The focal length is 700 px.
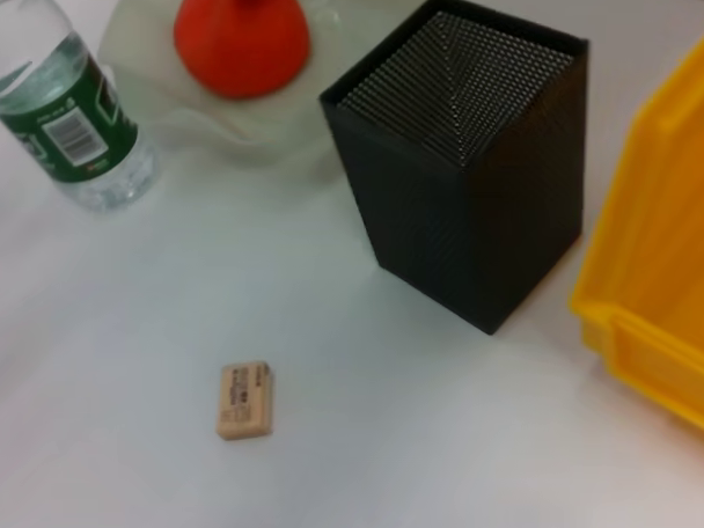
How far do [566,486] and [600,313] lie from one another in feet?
0.247

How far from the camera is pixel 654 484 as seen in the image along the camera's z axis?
10.41 inches

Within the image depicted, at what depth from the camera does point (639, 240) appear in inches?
9.08

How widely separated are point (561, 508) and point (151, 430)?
7.27 inches

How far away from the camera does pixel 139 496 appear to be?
313 mm

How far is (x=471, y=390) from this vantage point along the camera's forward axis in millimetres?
303

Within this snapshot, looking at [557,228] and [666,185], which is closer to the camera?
[666,185]

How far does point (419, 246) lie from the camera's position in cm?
29.6

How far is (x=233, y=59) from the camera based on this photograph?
421mm

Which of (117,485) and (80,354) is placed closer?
(117,485)

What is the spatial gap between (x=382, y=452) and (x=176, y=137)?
25.5 cm

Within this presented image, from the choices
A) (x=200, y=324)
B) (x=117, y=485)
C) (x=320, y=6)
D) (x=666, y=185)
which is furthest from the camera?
(x=320, y=6)

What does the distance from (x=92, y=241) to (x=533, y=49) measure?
0.274 meters

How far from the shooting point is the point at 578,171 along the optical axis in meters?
0.292

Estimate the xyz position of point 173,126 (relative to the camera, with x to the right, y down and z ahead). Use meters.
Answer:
(-0.116, -0.089, 0.458)

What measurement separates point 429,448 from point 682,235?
0.130 m

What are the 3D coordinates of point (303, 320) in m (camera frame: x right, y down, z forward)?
(-0.024, 0.028, 0.345)

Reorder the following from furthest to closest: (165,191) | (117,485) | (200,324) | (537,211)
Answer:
(165,191), (200,324), (117,485), (537,211)

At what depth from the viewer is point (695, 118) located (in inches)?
8.48

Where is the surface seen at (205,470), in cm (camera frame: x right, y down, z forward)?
(-6.5, 9.1, 31.2)

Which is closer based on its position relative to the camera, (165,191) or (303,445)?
(303,445)

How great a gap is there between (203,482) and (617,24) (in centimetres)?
33.7

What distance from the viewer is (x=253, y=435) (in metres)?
0.314
